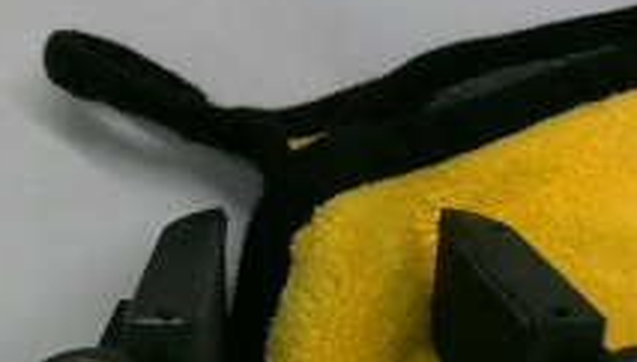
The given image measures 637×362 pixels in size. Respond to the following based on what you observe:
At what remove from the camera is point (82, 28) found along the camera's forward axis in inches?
5.05

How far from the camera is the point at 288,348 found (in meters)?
0.083

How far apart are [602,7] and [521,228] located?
8.6cm

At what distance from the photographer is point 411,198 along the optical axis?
10.4 centimetres

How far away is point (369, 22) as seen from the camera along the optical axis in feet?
0.483

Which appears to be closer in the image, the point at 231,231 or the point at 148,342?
the point at 148,342

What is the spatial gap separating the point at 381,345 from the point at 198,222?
31 mm

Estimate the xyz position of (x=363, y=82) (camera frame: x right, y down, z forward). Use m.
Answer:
(0.009, -0.021, 0.139)

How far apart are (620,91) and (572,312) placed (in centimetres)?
7.7

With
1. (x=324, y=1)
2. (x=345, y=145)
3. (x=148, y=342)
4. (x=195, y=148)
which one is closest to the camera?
(x=148, y=342)

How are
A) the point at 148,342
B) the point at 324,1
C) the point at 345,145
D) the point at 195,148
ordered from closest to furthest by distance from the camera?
the point at 148,342 → the point at 345,145 → the point at 195,148 → the point at 324,1

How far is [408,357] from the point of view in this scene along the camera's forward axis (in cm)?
9.4

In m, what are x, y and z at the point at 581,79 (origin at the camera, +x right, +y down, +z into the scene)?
(0.050, -0.019, 0.129)

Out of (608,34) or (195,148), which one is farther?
(608,34)

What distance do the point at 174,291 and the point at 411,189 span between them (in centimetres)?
4.6

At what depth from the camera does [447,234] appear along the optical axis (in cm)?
9.3

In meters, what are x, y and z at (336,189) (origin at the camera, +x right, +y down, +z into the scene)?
(0.003, 0.001, 0.097)

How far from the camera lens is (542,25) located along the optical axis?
0.160 metres

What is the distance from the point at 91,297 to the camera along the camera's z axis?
10.6 cm

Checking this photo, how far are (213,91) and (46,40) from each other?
3.4 centimetres

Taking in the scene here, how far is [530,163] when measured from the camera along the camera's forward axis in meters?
0.115

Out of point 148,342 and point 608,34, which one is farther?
point 608,34
